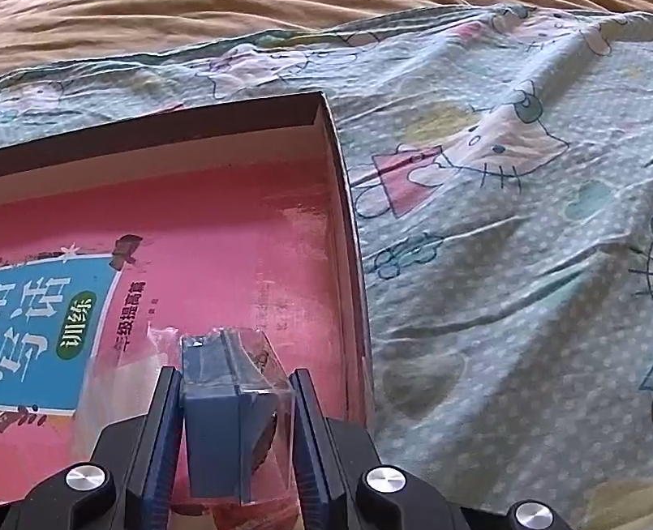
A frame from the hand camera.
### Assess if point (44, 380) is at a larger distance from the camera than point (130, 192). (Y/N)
N.

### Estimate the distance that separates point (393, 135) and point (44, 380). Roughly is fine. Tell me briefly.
Approximately 21 cm.

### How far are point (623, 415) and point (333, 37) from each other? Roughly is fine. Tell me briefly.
31 cm or so.

